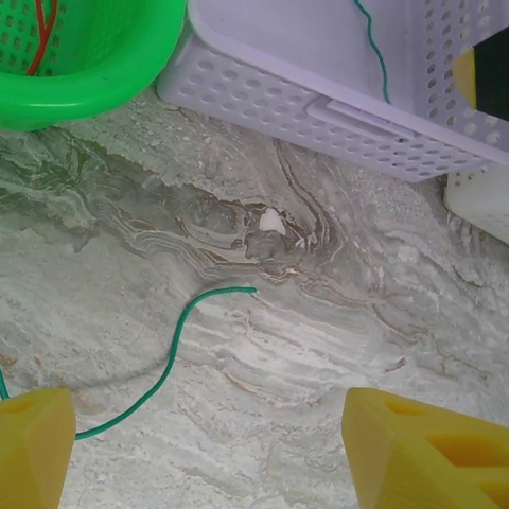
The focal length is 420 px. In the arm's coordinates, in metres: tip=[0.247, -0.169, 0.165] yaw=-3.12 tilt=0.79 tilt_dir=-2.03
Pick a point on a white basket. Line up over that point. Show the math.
White basket: at (287, 69)
Going straight down, the gripper lands at: (91, 377)
Gap right in the image ≈ 0.075 m
Gap up in the image ≈ 0.155 m
Image right, in the arm's axes = (cos(yaw), sin(yaw)) = (cos(-3.12), sin(-3.12)) = (-1.000, -0.022)
Image up, in the arm's axes = (-sin(yaw), cos(yaw)) = (0.022, -1.000)
Move = gap right × image right + gap up × image up = 0.075 × (-1.000, -0.022) + 0.155 × (0.022, -1.000) = (-0.072, -0.157) m
Goal = tip + move = (0.247, -0.169) + (-0.072, -0.157) = (0.175, -0.326) m
Length of the move = √((-0.072)² + (-0.157)²) = 0.173 m
Already lined up (within 0.02 m)? 0.173 ≥ 0.02, so no
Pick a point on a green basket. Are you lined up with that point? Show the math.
Green basket: at (125, 39)
Going straight down, the gripper lands at: (91, 377)
Gap right in the image ≈ -0.011 m, ignoring height (the point only appears right of the landing spot because of the viewpoint)
Gap up in the image ≈ 0.139 m
Image right, in the arm's axes = (cos(yaw), sin(yaw)) = (cos(-3.12), sin(-3.12)) = (-1.000, -0.022)
Image up, in the arm's axes = (-sin(yaw), cos(yaw)) = (0.022, -1.000)
Move = gap right × image right + gap up × image up = -0.011 × (-1.000, -0.022) + 0.139 × (0.022, -1.000) = (0.014, -0.139) m
Goal = tip + move = (0.247, -0.169) + (0.014, -0.139) = (0.261, -0.308) m
Length of the move = √(0.014² + (-0.139)²) = 0.140 m
Lined up (within 0.02 m)? 0.140 ≥ 0.02, so no
